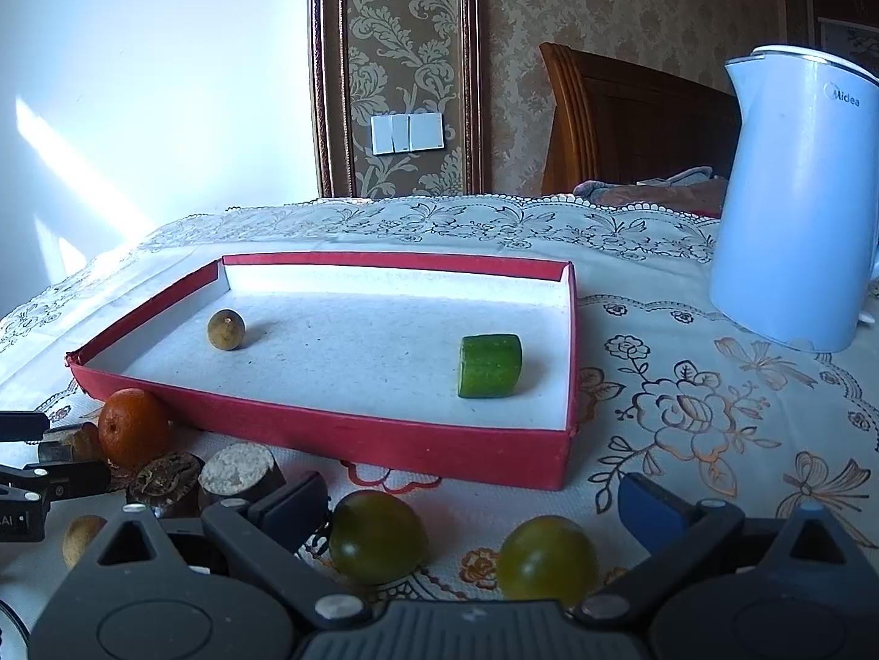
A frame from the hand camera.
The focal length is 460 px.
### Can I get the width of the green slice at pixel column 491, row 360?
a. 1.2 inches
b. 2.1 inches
a

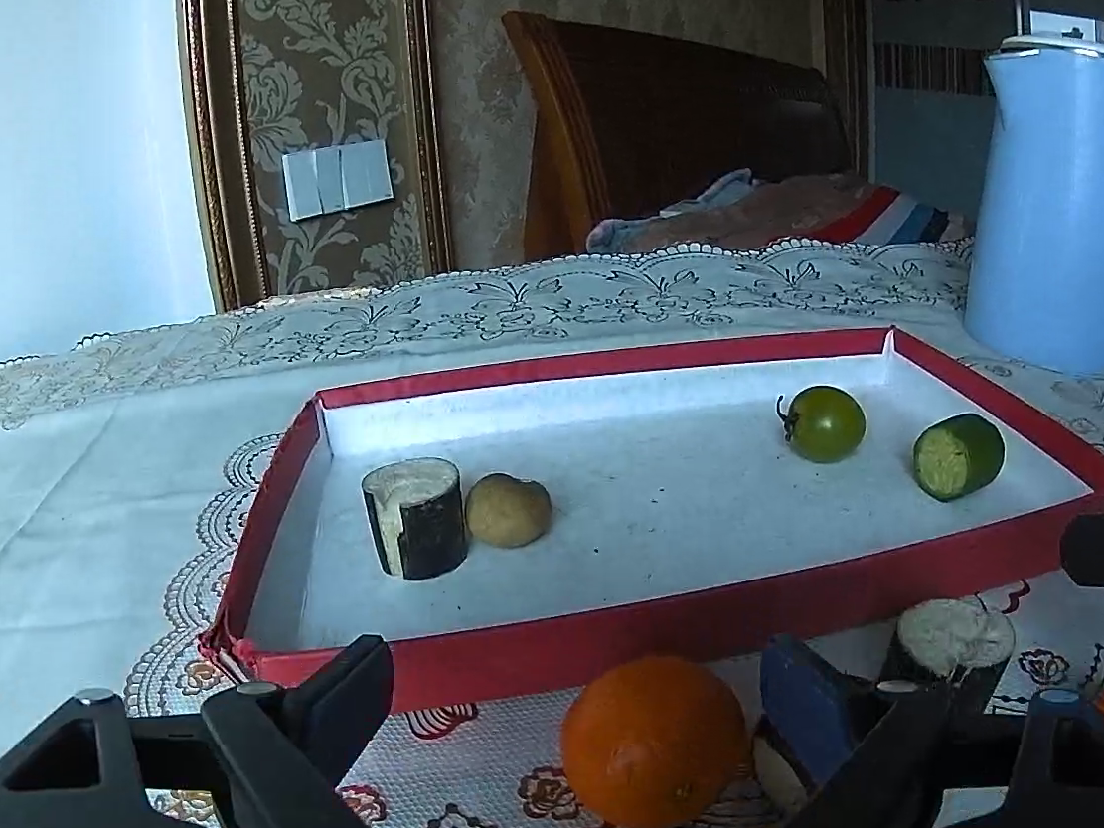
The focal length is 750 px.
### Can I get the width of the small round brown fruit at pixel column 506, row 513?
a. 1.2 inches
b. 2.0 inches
a

